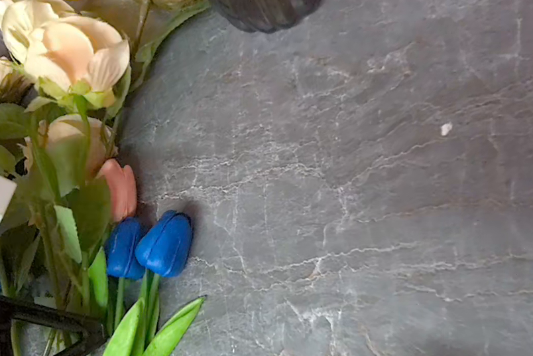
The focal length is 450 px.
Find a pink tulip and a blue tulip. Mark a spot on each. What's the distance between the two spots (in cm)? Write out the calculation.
Pink tulip: pixel (119, 177), depth ≈ 34.5 cm
Blue tulip: pixel (164, 246), depth ≈ 30.2 cm
Gap in the image plane ≈ 6.3 cm
Depth gap = 34.5 - 30.2 = 4.3 cm
Straight-line distance = √(gap in the image plane² + depth gap²) = √(6.3² + 4.3²) = 7.6 cm
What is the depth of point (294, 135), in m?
0.307
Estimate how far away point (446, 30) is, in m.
0.275
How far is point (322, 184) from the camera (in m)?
0.290
